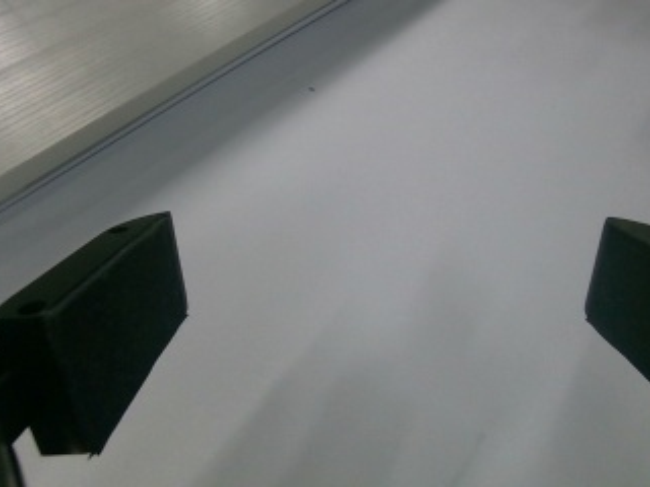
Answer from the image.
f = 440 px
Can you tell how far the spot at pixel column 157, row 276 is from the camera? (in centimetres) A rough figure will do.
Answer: 9 cm
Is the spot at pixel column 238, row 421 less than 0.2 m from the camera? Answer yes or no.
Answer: yes
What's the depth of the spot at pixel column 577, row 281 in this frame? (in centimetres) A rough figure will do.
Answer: 16 cm
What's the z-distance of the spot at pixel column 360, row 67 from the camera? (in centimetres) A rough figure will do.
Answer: 23 cm
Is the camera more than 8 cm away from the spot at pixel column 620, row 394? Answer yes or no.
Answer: yes
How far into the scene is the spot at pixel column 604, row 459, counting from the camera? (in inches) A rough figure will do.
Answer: 5 in
